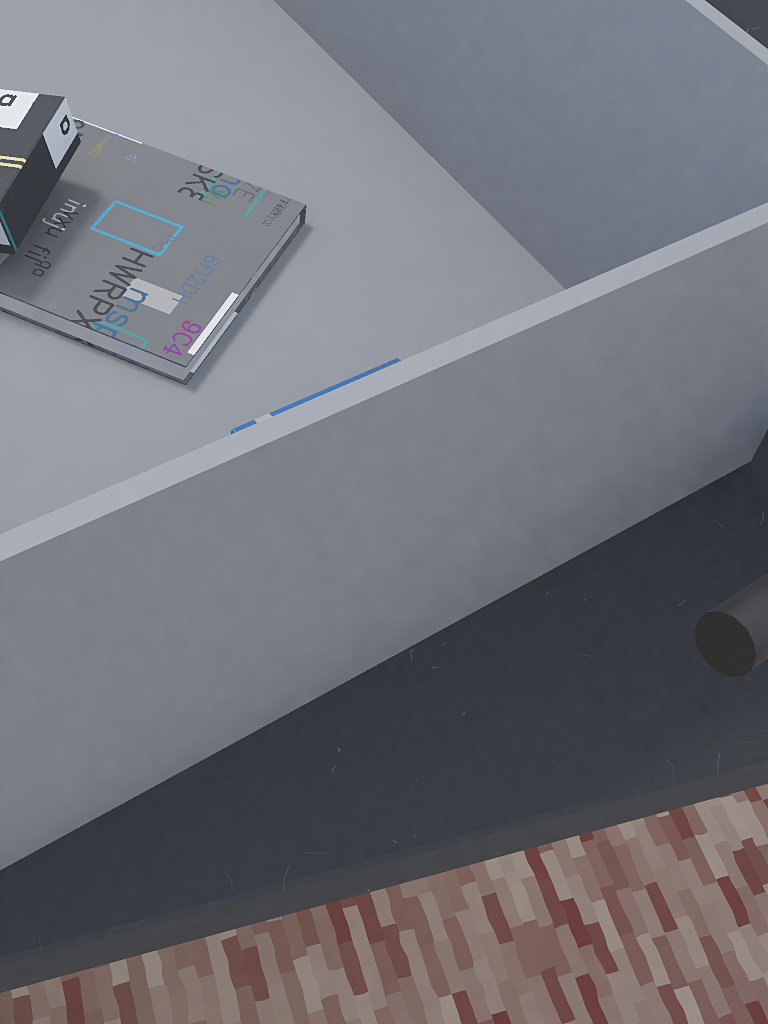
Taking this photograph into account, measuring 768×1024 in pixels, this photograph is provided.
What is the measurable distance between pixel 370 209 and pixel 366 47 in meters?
0.105

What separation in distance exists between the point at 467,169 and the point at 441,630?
0.893ft

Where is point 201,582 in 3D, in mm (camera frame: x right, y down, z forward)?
(-54, 21, 393)

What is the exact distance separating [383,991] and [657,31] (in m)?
1.027

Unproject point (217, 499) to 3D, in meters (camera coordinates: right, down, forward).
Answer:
(-0.046, -0.003, 0.366)

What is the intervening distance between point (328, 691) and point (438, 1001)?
35.59 inches

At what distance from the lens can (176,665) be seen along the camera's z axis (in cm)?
42.2

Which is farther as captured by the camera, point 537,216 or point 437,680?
point 537,216

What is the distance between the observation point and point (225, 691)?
0.456 metres

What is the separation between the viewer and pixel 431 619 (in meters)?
0.519

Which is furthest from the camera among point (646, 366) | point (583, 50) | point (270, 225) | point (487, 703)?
point (270, 225)

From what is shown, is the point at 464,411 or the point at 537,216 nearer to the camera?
the point at 464,411

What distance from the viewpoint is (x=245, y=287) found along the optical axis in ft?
2.044

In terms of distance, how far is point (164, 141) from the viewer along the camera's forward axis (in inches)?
27.19

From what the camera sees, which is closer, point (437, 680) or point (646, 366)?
point (646, 366)

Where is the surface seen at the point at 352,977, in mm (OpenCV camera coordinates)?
(-31, 461, 1315)

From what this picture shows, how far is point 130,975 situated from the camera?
1.291 m

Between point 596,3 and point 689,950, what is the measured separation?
107.4 centimetres

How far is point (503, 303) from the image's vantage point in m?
0.646

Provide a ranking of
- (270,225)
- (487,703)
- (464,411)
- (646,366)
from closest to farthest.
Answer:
(464,411) < (646,366) < (487,703) < (270,225)

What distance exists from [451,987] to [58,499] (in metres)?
0.931

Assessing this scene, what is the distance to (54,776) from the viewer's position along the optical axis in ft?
1.402

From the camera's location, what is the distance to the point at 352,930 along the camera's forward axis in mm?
1343
